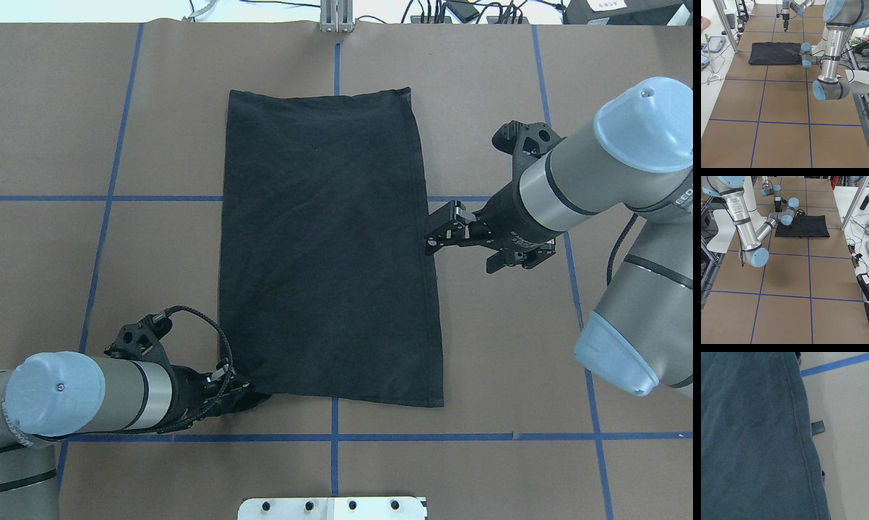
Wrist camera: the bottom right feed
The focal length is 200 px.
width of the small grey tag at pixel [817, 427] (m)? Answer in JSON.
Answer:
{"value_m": 0.018}
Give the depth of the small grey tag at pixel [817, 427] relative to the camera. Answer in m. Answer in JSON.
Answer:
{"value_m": 0.298}
